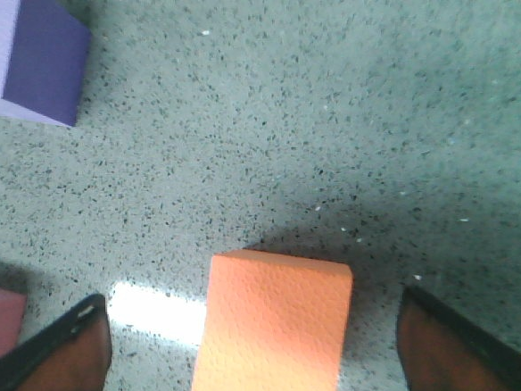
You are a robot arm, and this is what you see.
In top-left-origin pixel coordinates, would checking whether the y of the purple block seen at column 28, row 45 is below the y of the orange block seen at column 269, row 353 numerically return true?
yes

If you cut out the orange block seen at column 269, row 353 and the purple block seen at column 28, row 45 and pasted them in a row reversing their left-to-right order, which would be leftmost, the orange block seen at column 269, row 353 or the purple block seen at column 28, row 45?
the orange block

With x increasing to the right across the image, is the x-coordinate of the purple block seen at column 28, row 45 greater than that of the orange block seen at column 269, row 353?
no

